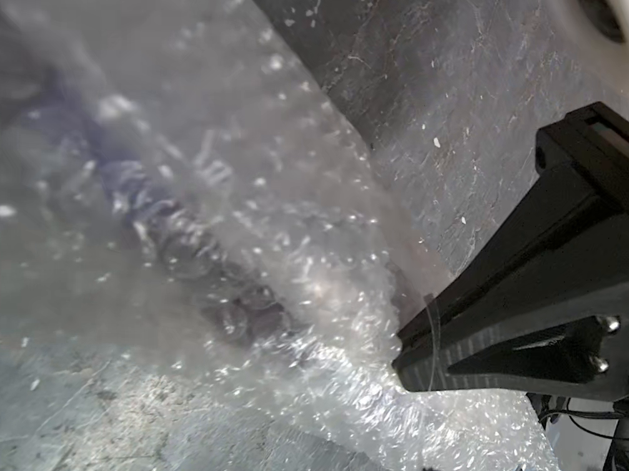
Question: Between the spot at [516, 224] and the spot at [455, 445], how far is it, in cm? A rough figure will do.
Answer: Around 10 centimetres.

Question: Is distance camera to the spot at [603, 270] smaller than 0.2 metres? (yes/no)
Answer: Yes.

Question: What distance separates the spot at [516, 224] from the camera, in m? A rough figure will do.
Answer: Around 0.11 metres.

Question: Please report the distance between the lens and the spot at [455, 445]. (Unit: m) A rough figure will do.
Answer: Around 0.16 metres.

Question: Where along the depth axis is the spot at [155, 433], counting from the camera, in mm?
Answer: Around 153 millimetres.

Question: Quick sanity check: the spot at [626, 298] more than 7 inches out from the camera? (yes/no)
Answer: No.

